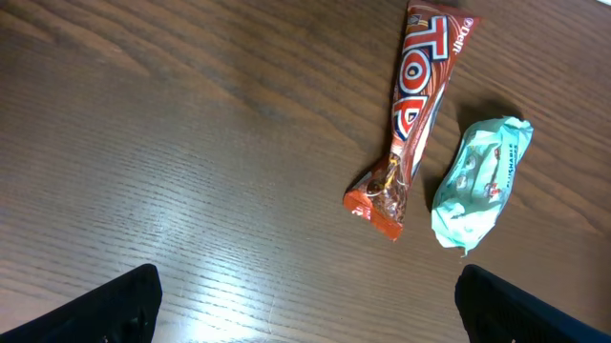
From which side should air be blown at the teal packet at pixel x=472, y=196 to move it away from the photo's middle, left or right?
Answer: left
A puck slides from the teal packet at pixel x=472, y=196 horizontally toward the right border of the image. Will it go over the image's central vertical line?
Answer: no
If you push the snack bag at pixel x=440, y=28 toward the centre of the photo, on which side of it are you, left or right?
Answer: right
